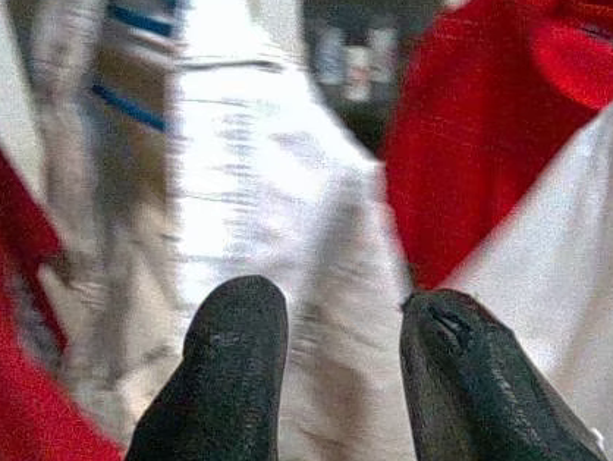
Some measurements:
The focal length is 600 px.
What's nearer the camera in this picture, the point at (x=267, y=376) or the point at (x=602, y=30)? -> The point at (x=267, y=376).
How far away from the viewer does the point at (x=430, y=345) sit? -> Approximately 80mm.
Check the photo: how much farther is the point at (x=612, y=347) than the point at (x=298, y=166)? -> Approximately 143mm.
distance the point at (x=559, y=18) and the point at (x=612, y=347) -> Approximately 235mm.
